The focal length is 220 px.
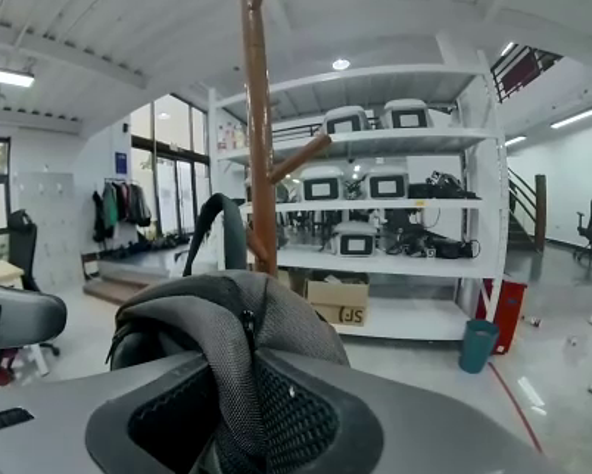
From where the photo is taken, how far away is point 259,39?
26.2 centimetres

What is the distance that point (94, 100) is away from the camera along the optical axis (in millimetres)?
2041

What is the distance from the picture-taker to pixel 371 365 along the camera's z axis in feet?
4.340

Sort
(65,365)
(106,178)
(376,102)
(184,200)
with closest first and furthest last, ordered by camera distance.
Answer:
1. (65,365)
2. (376,102)
3. (106,178)
4. (184,200)

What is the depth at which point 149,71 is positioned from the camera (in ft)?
6.350

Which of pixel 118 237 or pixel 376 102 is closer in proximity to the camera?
pixel 376 102

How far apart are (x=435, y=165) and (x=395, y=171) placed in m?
0.649

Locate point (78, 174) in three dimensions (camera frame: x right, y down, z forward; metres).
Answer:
(-3.542, -1.129, 2.524)

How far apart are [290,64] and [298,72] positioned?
183mm

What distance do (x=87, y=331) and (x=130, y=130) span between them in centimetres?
429.3

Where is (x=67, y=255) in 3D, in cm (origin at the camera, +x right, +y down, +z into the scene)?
(-327.5, 25.2, 213.8)

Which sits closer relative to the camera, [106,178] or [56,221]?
[56,221]

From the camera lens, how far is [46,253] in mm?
1814

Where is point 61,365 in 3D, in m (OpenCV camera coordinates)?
(-1.546, 0.912, 0.837)

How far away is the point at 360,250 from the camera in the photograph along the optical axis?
1.544 m

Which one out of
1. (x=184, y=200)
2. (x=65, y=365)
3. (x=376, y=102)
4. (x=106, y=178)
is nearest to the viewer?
(x=65, y=365)

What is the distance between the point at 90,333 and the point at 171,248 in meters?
3.285

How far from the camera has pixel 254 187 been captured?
28.1 centimetres

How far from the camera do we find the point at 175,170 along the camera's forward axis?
531.7cm

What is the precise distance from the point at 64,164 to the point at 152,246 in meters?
2.412

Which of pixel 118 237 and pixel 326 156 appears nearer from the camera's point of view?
pixel 326 156

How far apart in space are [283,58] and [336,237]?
6.831ft

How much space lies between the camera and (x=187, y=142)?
19.000ft
